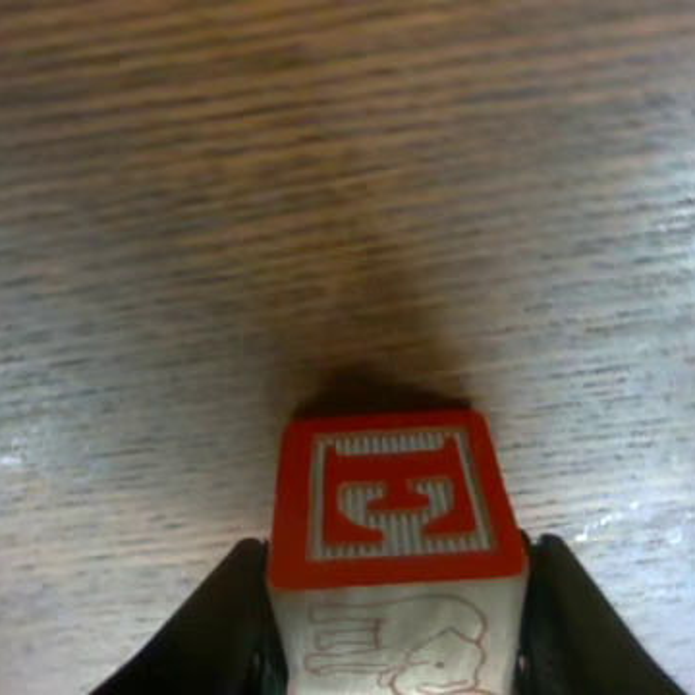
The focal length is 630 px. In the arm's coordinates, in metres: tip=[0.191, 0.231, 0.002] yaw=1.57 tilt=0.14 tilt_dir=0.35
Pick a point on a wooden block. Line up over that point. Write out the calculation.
Wooden block: at (398, 551)
Spot straight below the gripper: (356, 509)
Offset right in the image ≈ 0.004 m
Offset up in the image ≈ 0.020 m (measured in the arm's xy plane; from this camera angle, the point appears below the landing spot)
Image right, in the arm's axes = (cos(yaw), sin(yaw)) = (cos(1.57), sin(1.57)) = (0.001, 1.000)
Image up, in the arm's axes = (-sin(yaw), cos(yaw)) = (-1.000, 0.001)
Move = offset right × image right + offset up × image up = 0.004 × (0.001, 1.000) + 0.020 × (-1.000, 0.001) = (-0.020, 0.004) m
New position = tip + move = (0.191, 0.231) + (-0.020, 0.004) = (0.171, 0.235) m
Length of the move = √((-0.020)² + 0.004²) = 0.02040 m
Lined up before moving (within 0.02 m)? 0.02040 ≥ 0.02, so no
